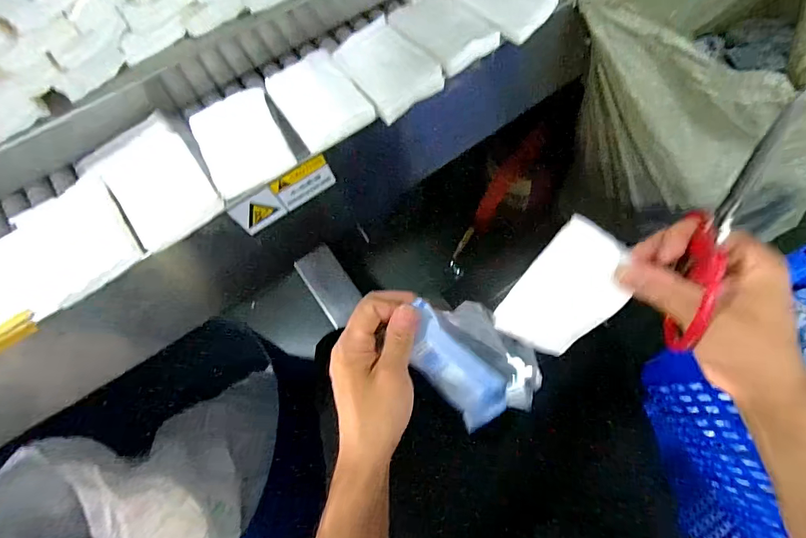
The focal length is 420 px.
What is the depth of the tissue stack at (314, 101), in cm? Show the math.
Opposite edges: (293, 63), (347, 137)
Actual size ≈ 9.1 cm
Size in pixels = √((347 − 293)² + (137 − 63)²) = 92 px
Depth = focal length × actual size ÷ size in pixels = 420 × 9.1 ÷ 92 = 41.5 cm
